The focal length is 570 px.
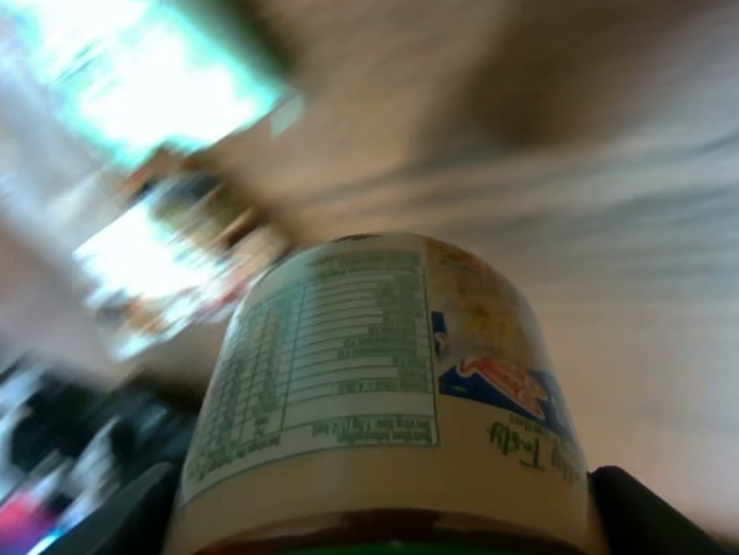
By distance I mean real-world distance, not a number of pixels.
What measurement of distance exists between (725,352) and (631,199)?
58 mm

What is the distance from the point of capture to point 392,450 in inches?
2.73

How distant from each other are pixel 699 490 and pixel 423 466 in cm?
19.6

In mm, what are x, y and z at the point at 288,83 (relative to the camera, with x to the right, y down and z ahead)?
(-23, -56, 167)

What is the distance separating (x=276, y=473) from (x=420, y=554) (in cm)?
2.1

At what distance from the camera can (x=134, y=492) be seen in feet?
0.270

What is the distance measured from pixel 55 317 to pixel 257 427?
0.525 m

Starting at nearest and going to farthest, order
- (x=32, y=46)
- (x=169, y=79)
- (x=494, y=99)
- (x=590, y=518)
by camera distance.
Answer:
1. (x=590, y=518)
2. (x=494, y=99)
3. (x=169, y=79)
4. (x=32, y=46)

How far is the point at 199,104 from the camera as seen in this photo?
16.0 centimetres

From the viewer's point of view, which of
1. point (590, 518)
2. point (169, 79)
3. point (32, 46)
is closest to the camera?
point (590, 518)

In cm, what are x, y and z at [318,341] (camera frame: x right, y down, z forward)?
(-0.7, 1.0, 8.7)

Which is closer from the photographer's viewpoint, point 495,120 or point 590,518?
point 590,518

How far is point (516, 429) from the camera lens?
7.5 centimetres

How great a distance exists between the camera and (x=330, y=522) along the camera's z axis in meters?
0.064

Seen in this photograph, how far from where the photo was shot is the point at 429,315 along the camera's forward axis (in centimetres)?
8.9

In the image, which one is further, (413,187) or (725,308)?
(413,187)

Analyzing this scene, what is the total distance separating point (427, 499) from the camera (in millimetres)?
65

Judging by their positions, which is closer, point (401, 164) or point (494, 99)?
point (494, 99)

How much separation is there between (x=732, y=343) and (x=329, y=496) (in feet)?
0.444

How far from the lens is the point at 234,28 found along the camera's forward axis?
0.142m

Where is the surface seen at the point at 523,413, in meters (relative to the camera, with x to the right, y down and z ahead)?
(0.022, 0.019, 0.078)

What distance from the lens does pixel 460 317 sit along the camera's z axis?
0.091 m

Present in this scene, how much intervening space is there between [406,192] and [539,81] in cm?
5.9
